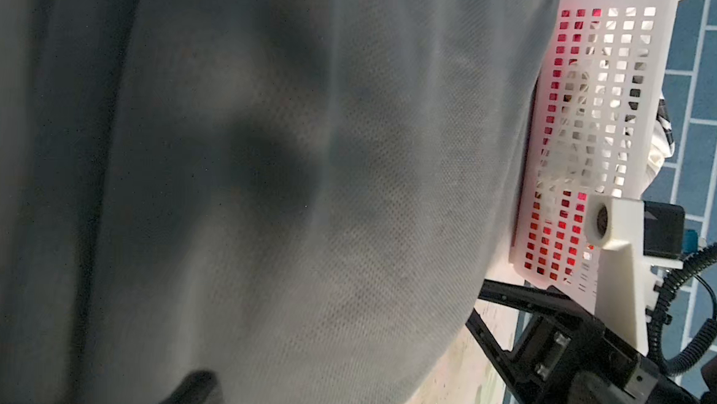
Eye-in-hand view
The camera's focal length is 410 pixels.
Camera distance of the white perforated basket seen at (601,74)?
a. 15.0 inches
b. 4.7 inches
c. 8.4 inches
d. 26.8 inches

a

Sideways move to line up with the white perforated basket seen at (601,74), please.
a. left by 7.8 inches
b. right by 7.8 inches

b

